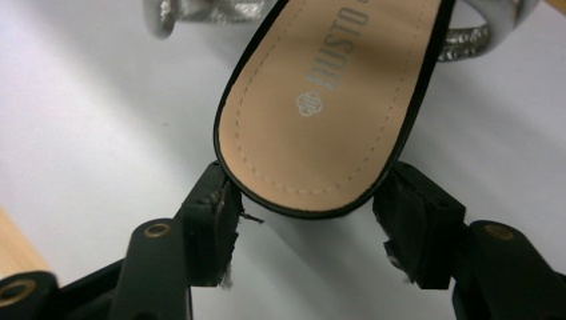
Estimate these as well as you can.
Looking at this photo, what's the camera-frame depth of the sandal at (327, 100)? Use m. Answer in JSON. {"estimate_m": 0.095}
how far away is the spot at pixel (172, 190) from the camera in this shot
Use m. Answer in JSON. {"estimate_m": 0.134}
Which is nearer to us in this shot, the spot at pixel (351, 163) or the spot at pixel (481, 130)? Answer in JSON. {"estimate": "spot at pixel (351, 163)"}
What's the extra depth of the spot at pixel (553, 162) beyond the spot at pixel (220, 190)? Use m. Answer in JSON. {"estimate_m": 0.046}
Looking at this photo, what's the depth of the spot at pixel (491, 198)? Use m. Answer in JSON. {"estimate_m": 0.125}
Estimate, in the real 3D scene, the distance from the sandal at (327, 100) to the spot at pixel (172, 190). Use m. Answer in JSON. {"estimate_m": 0.083}
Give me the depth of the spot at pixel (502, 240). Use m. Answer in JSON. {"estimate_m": 0.063}
